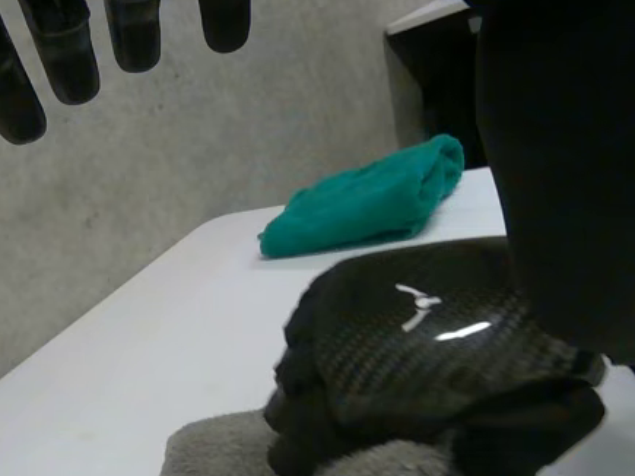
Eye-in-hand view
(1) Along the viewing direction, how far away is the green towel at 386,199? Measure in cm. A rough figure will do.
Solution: 60
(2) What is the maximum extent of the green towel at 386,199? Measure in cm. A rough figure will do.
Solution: 25
